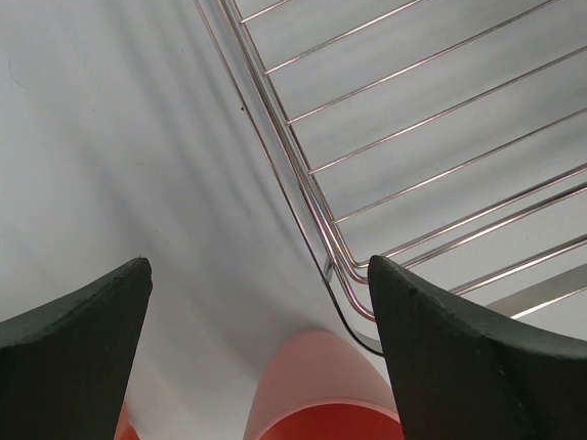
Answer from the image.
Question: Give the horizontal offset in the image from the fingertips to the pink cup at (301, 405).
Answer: Right 0.6 in

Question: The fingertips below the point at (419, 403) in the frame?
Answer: No

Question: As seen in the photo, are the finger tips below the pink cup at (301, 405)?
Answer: No

